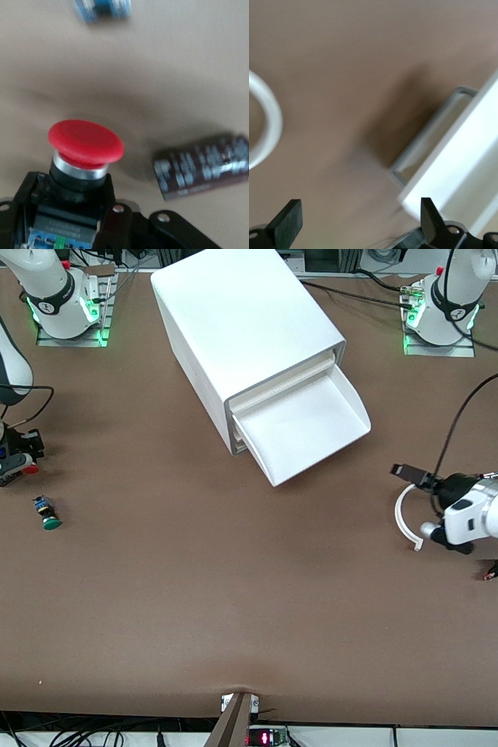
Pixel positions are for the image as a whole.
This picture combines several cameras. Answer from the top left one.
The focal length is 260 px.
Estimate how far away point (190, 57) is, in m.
0.17
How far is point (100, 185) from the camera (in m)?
0.13
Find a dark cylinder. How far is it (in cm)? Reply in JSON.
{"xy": [206, 168], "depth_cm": 15.8}
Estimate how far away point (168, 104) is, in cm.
17.6
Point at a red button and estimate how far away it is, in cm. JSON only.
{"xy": [86, 142], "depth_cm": 12.3}
